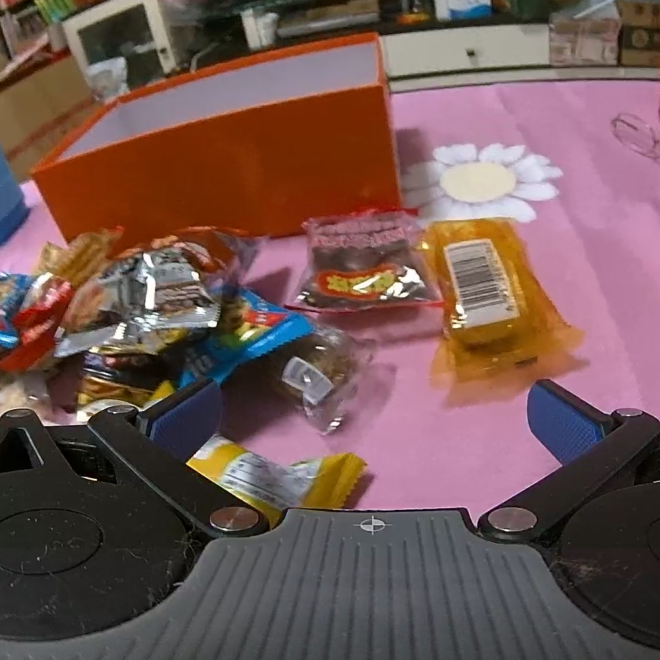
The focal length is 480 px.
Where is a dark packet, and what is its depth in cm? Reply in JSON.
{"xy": [362, 266], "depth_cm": 26.8}
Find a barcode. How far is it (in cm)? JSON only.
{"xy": [486, 285], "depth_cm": 22.8}
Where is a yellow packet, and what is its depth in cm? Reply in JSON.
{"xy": [267, 475], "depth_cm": 16.8}
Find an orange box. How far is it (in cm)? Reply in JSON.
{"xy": [229, 159], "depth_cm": 30.3}
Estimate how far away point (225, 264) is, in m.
0.246
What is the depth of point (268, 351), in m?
0.222
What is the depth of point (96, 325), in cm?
21.0
